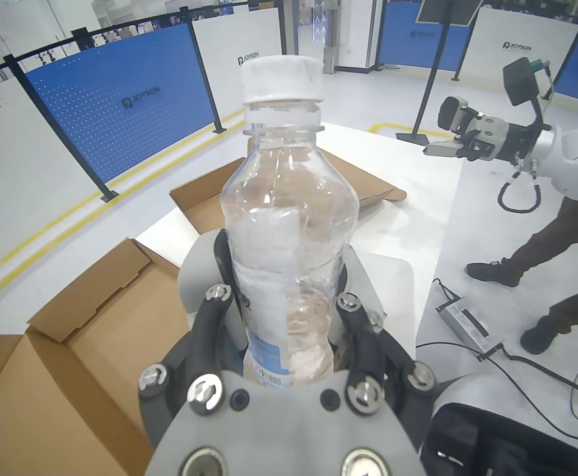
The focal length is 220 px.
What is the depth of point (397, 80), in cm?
338.1
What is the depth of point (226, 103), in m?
2.628
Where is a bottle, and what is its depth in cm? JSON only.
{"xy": [290, 210], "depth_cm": 8.7}
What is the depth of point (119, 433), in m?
0.249
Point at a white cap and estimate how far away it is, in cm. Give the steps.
Position in the image: (283, 76)
Edges: (281, 55), (282, 99)
Size in the image = √((282 - 281)² + (99 - 55)²) = 44 px
Actual size ≈ 1.5 cm
Distance = focal length · actual size / size in the image = 220 · 1.5 / 44 = 7.5 cm
